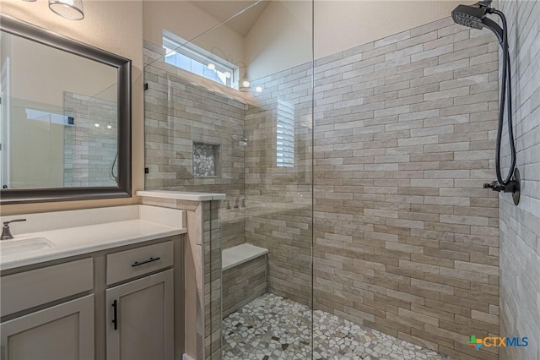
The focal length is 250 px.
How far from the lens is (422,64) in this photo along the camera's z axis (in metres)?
1.91

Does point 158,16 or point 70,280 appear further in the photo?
point 158,16

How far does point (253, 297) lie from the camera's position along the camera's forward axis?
221 cm

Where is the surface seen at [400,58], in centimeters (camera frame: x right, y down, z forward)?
(104, -96, 201)

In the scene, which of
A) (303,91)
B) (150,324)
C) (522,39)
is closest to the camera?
(522,39)

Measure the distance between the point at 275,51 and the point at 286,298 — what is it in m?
2.36

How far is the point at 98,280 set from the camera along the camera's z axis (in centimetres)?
124

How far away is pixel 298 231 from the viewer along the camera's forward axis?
2.25 meters

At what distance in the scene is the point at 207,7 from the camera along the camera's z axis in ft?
8.41

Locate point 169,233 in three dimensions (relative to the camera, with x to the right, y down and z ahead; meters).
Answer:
(-0.60, 0.32, 1.50)

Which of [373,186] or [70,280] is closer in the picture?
[70,280]

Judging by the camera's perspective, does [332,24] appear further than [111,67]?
Yes

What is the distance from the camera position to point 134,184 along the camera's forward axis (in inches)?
78.7

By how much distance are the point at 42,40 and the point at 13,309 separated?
60.7 inches

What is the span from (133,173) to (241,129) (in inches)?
42.3

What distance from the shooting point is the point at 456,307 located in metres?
1.79

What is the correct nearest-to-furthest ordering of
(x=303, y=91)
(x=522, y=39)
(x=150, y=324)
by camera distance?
(x=522, y=39) → (x=150, y=324) → (x=303, y=91)

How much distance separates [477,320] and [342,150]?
1.55m

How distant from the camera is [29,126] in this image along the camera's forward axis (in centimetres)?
152

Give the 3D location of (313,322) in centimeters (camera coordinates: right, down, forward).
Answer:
(38, 125, 223)

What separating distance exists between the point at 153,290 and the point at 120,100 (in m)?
1.40

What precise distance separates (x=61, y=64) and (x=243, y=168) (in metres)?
1.54

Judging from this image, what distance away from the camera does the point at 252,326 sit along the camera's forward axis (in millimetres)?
2029
